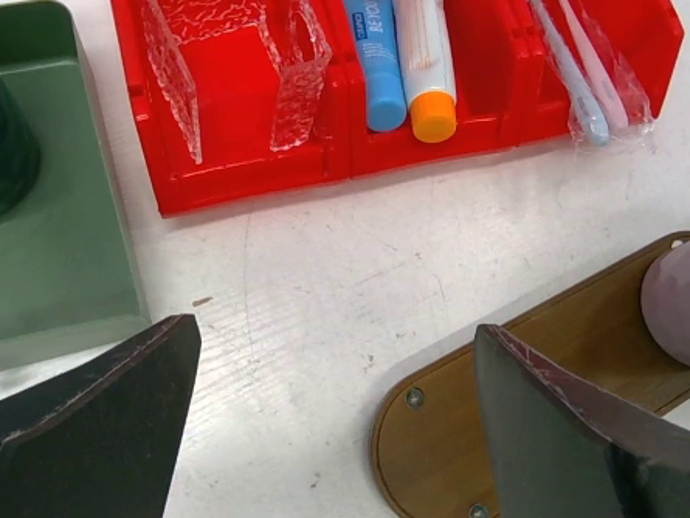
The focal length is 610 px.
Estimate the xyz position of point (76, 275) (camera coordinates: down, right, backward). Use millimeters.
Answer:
(10, -163, -372)

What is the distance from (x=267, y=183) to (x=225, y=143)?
5.5 cm

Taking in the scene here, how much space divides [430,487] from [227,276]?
17.8cm

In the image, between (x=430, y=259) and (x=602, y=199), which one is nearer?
(x=430, y=259)

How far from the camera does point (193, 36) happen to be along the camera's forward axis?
1.371 feet

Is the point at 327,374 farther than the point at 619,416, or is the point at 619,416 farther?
the point at 327,374

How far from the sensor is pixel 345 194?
1.373 ft

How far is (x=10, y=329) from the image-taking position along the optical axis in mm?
358

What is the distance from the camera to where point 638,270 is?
16.23 inches

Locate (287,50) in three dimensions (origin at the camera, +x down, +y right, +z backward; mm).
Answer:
(-135, -37, -394)

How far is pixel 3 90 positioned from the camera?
32.4 centimetres

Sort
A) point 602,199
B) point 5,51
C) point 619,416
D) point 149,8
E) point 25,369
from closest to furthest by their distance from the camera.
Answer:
point 619,416, point 149,8, point 25,369, point 5,51, point 602,199

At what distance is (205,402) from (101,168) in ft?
0.53

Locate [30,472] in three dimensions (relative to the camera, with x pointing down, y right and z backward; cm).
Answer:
(2.7, -3.9, -7.6)

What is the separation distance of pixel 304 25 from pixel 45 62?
0.18m

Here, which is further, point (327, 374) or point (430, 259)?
point (430, 259)

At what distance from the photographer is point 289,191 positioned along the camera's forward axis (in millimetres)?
411

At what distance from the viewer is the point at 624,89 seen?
1.342 feet

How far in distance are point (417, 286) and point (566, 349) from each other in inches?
4.10

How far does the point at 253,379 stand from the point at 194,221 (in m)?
0.11

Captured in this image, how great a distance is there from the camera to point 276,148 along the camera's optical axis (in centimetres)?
40.9

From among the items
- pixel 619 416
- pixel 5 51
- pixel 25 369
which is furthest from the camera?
pixel 5 51

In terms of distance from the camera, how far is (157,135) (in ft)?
1.10
